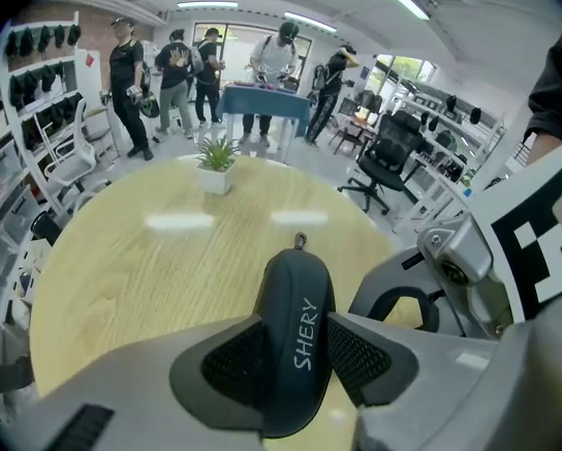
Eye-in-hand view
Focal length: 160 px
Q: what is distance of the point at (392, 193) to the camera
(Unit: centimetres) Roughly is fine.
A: Roughly 213 centimetres.
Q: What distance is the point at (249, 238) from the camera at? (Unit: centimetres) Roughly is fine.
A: Around 21 centimetres.
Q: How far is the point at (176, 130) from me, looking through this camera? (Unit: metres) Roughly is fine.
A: It's about 2.36 metres away.
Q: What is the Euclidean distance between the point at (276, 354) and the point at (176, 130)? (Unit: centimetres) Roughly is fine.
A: Roughly 345 centimetres in a straight line.
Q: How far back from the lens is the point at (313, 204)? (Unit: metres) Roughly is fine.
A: Looks like 0.29 metres.
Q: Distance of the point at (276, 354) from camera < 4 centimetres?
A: nope
